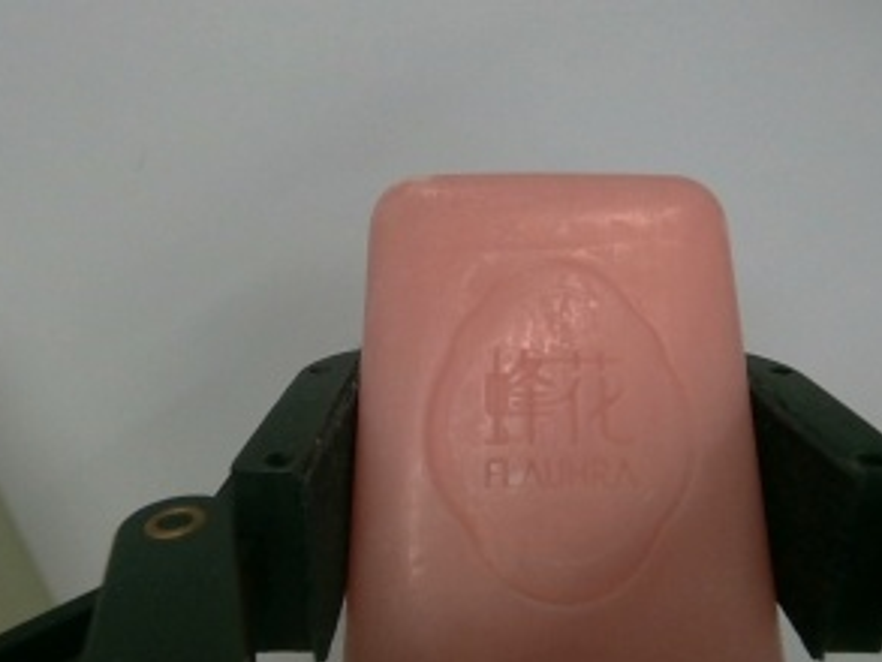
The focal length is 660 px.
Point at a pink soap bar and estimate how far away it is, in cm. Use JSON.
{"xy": [564, 588], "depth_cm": 6.9}
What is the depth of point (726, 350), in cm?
7.8
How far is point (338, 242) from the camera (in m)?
0.172
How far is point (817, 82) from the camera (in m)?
0.196
